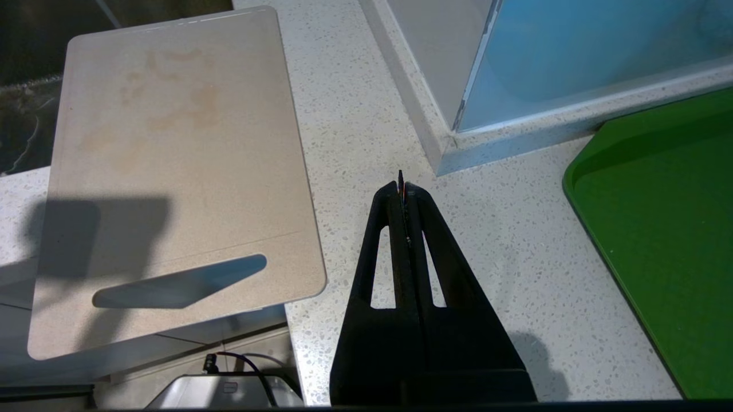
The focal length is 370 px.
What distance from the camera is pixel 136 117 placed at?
0.386 meters

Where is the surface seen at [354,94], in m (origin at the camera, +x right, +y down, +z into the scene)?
(-0.016, -0.124, 0.410)

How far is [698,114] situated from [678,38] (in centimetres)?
10.6

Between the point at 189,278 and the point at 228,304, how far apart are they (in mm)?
44

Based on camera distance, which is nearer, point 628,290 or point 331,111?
point 628,290

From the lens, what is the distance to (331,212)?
346 mm

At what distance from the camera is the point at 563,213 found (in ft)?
1.145

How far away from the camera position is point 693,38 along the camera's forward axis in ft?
1.065

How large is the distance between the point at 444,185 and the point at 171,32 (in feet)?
1.247

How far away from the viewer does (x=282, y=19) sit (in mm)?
471

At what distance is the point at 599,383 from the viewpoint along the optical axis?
285 millimetres

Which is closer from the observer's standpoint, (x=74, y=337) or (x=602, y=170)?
(x=74, y=337)

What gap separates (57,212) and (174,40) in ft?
0.778

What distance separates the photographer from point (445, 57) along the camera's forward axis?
31.0cm

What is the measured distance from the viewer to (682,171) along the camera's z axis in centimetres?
36.7

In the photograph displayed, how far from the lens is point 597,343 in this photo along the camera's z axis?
0.298 meters

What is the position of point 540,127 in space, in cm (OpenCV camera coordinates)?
(16.3, -7.3, 34.8)

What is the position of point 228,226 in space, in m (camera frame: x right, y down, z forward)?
(-0.129, 0.020, 0.335)

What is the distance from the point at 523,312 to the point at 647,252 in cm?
13.3

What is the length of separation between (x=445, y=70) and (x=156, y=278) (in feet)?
1.010
